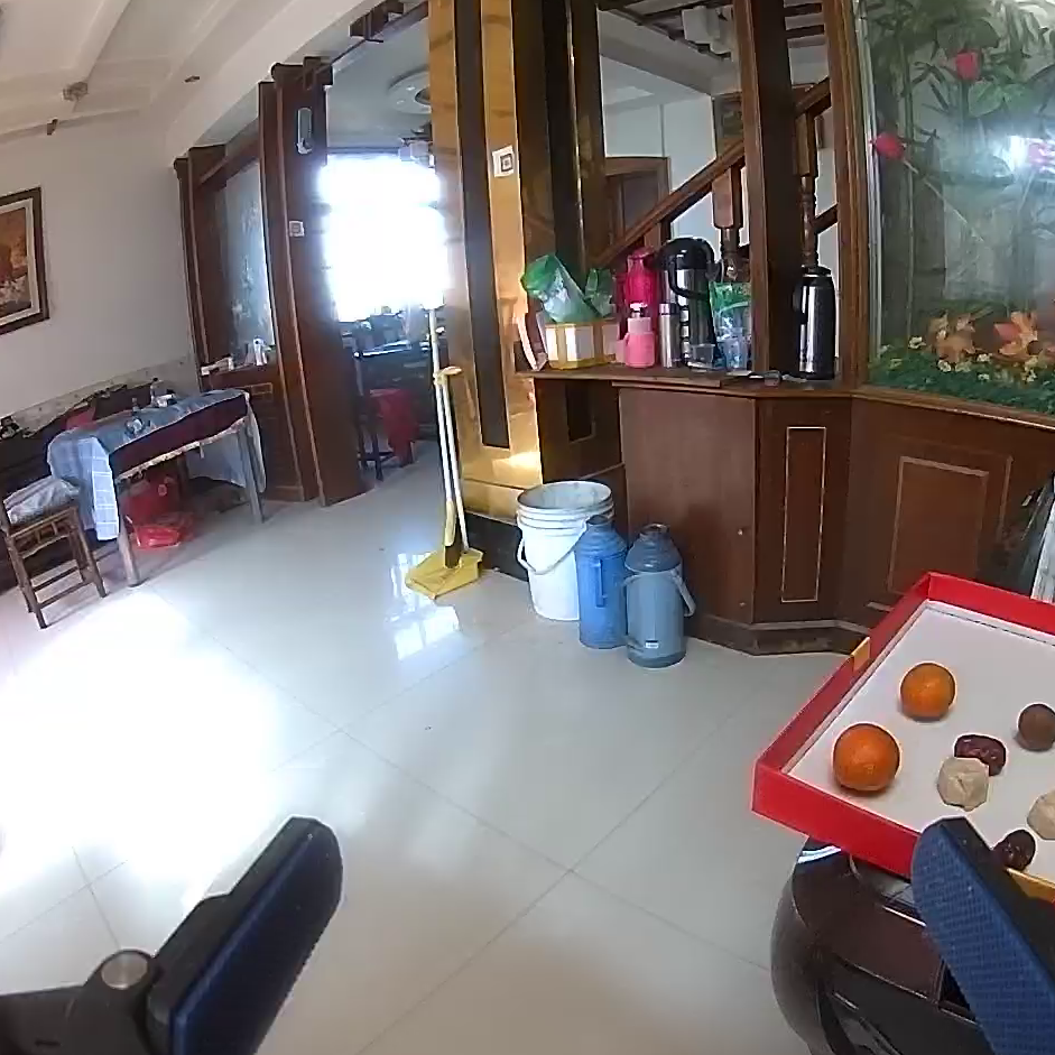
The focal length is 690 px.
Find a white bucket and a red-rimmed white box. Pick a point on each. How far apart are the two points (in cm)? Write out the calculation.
White bucket: at (551, 511), depth ~ 200.6 cm
Red-rimmed white box: at (1036, 642), depth ~ 42.7 cm
Difference in the image plane ~ 61.3 cm
Depth difference = 200.6 - 42.7 = 157.9 cm
Total distance = sqrt(difference in the image plane**2 + depth difference**2) = sqrt(61.3**2 + 157.9**2) = 169.4 cm
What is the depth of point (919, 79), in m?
1.172
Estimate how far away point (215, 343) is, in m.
3.892
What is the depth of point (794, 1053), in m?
0.885
